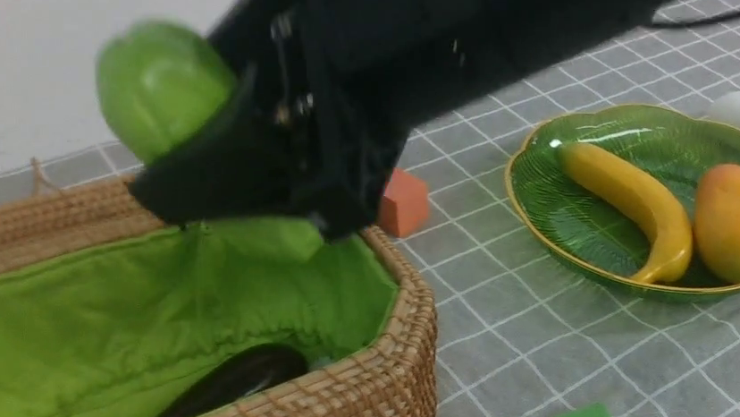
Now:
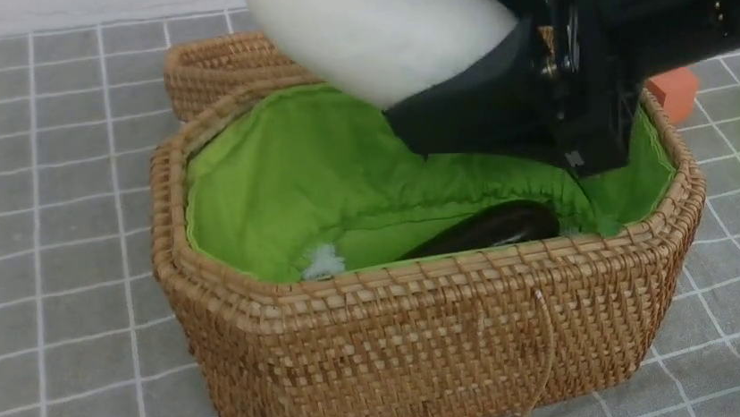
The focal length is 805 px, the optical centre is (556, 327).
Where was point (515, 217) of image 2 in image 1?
[253, 365]
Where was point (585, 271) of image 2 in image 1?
[319, 411]
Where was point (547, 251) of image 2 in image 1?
[272, 402]
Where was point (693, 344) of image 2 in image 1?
out of view
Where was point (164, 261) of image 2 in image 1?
out of view
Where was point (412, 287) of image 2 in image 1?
out of view
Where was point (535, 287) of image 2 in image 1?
out of view
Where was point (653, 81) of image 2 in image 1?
[383, 195]
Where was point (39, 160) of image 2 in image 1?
out of view
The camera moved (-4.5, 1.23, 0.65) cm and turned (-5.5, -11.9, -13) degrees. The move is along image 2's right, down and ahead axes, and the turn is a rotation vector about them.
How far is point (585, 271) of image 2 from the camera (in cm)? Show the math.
In image 1: (319, 411)
Lens distortion: small
With the camera's turn undone = (319, 411) rotated by (5.5, 11.9, 13) degrees = (488, 297)
Disparity in x = 488 − 585 = -97 px
Pixels from centre = 488 − 556 = -68 px
Depth = (focal length × move right − pixels from centre × move ahead) / disparity = (805 × (-4.5) − (-68) × 0.65) / (-97) = (-3622.5 − (-44.2)) / (-97) = -3578.3 / (-97) = 36.9 cm
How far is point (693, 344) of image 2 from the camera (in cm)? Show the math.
In image 1: out of view, so can't triangulate
Depth by eye ≈ 52.3 cm
